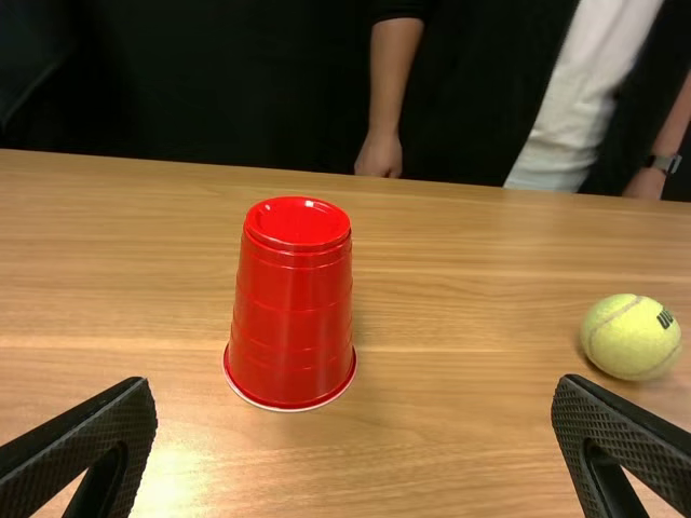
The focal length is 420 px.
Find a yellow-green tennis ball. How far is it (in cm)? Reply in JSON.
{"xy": [632, 336], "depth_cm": 29.7}
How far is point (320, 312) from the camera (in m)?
0.245
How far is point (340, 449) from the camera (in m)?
0.249
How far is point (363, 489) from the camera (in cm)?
23.0
